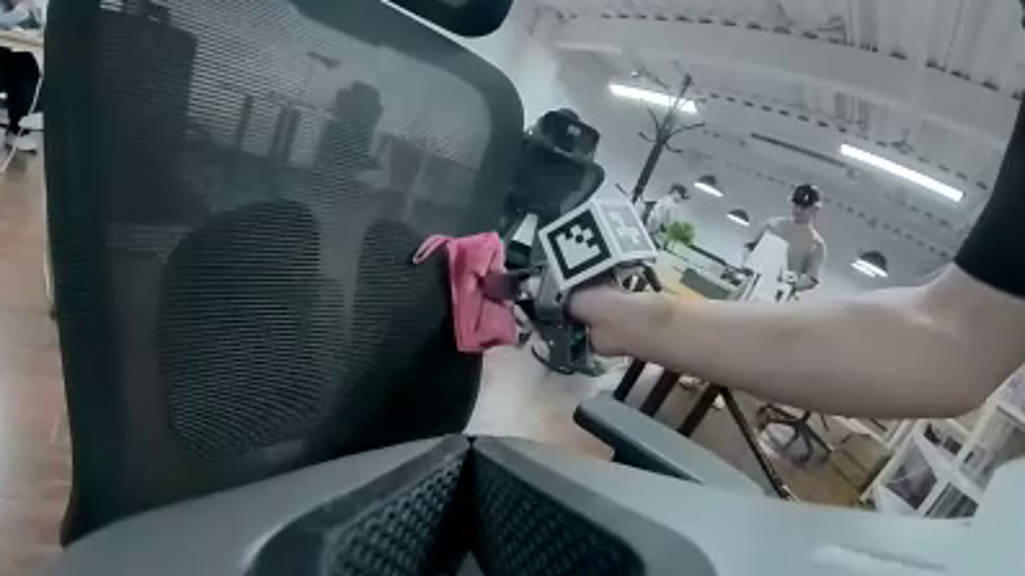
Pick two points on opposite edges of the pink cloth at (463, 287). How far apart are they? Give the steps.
Physical size ≈ 13.6 cm
Edge pixels: (455, 238), (474, 352)
Size in pixels = sqrt((474 - 455)^2 + (352 - 238)^2) = 116 px
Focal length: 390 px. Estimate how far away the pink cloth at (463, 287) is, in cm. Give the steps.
Depth = focal length * physical size / size in pixels = 390 * 13.6 / 116 = 45.7 cm
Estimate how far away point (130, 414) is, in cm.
21.2
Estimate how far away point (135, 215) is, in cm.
21.1
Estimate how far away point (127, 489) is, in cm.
21.0
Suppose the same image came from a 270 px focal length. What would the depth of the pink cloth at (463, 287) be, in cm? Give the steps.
Depth = focal length * physical size / size in pixels = 270 * 13.6 / 116 = 31.7 cm
